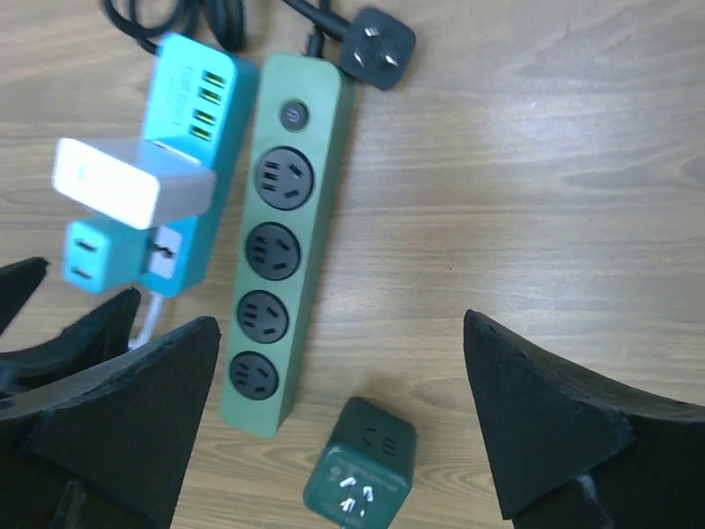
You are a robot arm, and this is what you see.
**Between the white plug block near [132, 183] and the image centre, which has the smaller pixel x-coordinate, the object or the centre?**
the object

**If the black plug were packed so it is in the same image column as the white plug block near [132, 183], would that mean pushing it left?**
yes

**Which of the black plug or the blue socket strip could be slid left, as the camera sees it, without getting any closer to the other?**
the blue socket strip

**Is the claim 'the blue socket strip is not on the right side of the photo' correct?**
yes

